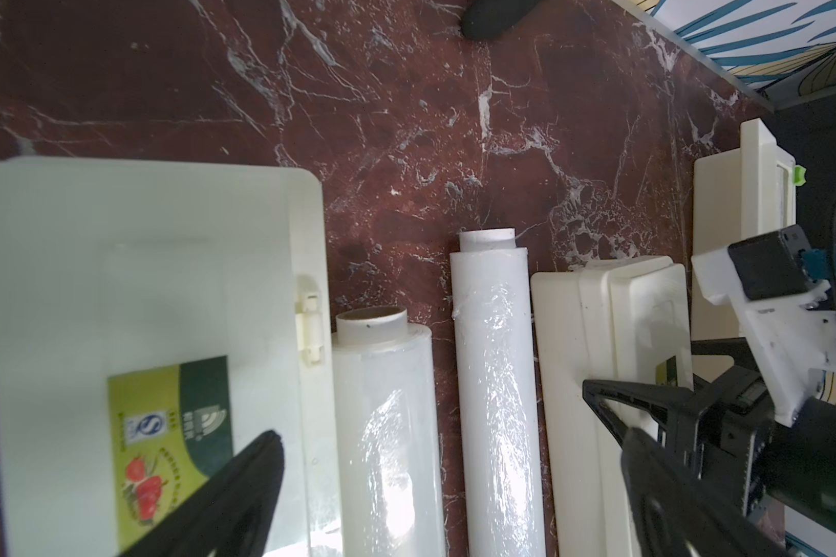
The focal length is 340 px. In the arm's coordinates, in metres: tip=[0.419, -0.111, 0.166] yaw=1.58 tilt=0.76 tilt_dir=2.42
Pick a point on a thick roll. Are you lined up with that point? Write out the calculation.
Thick roll: pixel (386, 421)
Where the gripper would land if lowered vertically: (358, 371)
Error right in the picture ≈ 0.015 m
Error up in the picture ≈ -0.024 m
Picture right, in the arm's axes = (cos(yaw), sin(yaw)) = (cos(1.58), sin(1.58)) = (-0.009, 1.000)
Picture up, in the arm's axes = (-sin(yaw), cos(yaw)) = (-1.000, -0.009)
Move = error right × picture right + error up × picture up = 0.015 × (-0.009, 1.000) + (-0.024) × (-1.000, -0.009) = (0.024, 0.015) m
New position = tip + move = (0.419, -0.111) + (0.024, 0.015) = (0.443, -0.096) m
Distance to move = √(0.024² + 0.015²) = 0.028 m
Lined up (within 0.02 m)? 0.028 ≥ 0.02, so no
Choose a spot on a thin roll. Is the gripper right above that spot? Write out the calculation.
Thin roll: pixel (498, 369)
Where the gripper would land if lowered vertically: (358, 371)
Error right in the picture ≈ 0.092 m
Error up in the picture ≈ -0.012 m
Picture right, in the arm's axes = (cos(yaw), sin(yaw)) = (cos(1.58), sin(1.58)) = (-0.009, 1.000)
Picture up, in the arm's axes = (-sin(yaw), cos(yaw)) = (-1.000, -0.009)
Move = error right × picture right + error up × picture up = 0.092 × (-0.009, 1.000) + (-0.012) × (-1.000, -0.009) = (0.011, 0.092) m
New position = tip + move = (0.419, -0.111) + (0.011, 0.092) = (0.430, -0.019) m
Distance to move = √(0.011² + 0.092²) = 0.093 m
Lined up (within 0.02 m)? 0.093 ≥ 0.02, so no
